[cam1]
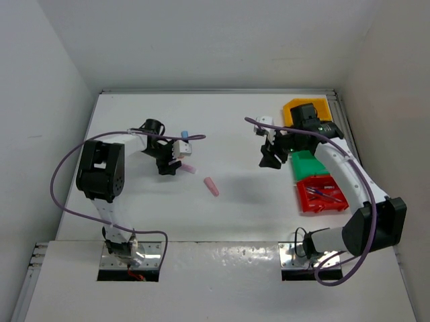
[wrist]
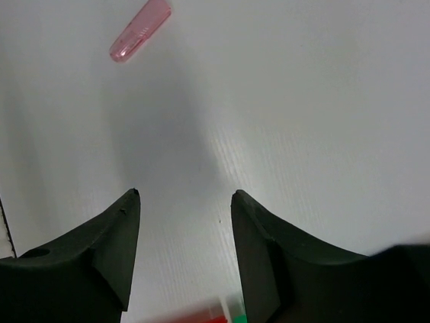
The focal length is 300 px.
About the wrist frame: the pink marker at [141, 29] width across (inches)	1
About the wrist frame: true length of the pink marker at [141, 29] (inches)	3
